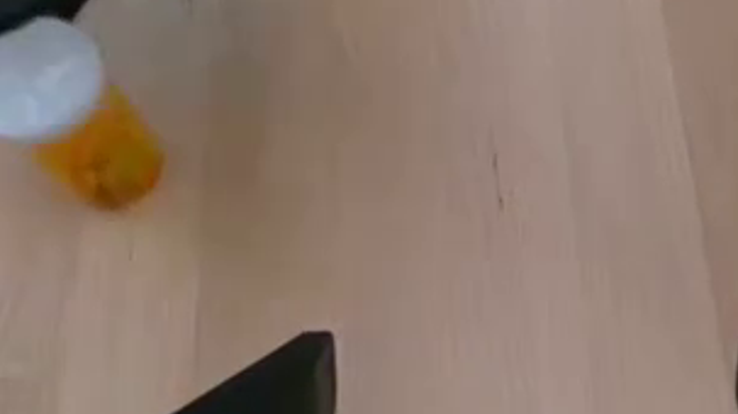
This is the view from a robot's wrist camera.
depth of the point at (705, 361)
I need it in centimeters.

around 25.8 cm

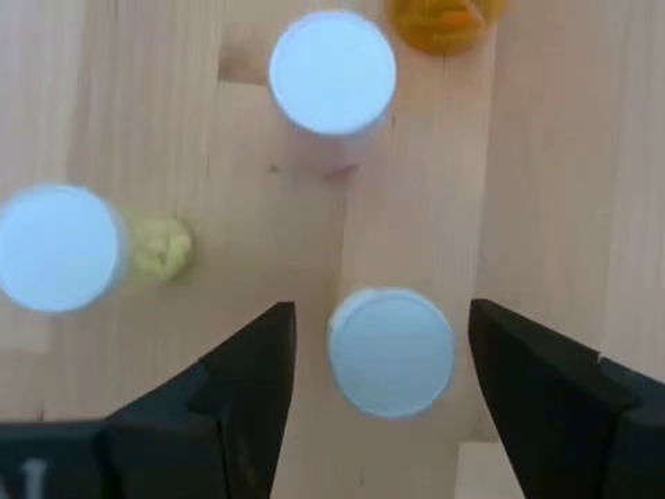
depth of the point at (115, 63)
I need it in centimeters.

around 14.8 cm

